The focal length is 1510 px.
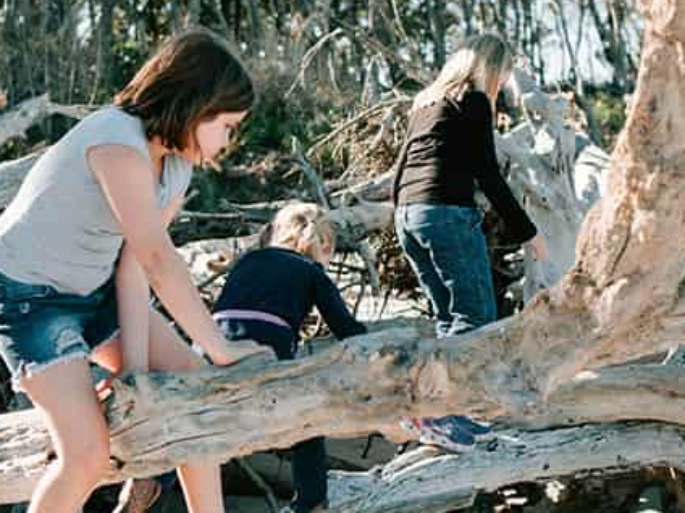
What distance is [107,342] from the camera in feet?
12.8

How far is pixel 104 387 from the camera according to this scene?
3.75 meters

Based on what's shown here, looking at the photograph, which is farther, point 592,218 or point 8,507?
point 8,507

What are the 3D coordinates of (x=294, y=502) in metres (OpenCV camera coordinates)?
(-0.15, 0.75, 4.65)

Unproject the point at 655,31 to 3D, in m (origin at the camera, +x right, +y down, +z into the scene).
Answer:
(0.59, -0.43, 2.87)

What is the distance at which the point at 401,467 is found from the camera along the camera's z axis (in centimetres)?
496

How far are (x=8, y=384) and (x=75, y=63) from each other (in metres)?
13.5

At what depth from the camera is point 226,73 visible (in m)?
3.61

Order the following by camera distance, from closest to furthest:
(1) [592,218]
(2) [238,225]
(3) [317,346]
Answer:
1. (1) [592,218]
2. (3) [317,346]
3. (2) [238,225]

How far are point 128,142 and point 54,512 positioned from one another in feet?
3.06

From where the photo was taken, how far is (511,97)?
8.33m

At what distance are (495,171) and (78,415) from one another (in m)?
2.55

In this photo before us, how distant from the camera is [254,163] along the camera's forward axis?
14.3 m

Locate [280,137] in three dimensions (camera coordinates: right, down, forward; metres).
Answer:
(-0.72, -1.36, 17.31)

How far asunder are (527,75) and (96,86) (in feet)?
38.4

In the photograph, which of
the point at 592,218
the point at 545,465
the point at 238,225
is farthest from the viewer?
the point at 238,225

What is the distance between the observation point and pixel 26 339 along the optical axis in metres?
3.63

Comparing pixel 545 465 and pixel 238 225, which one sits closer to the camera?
pixel 545 465

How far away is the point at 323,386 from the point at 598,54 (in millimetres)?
26083

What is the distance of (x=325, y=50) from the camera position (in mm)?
21273

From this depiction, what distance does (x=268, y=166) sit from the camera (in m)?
13.1

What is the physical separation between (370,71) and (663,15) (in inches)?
406

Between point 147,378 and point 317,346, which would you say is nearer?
point 147,378
